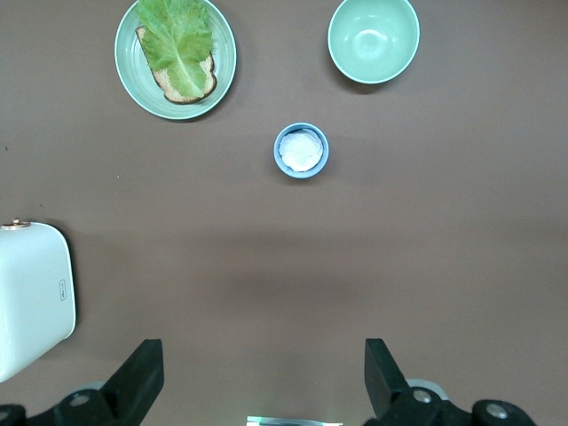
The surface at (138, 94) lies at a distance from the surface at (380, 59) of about 15.8 inches.
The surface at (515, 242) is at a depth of 24.0 inches.
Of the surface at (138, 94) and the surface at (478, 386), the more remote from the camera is the surface at (478, 386).
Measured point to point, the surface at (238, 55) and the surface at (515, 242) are 23.0 inches apart.
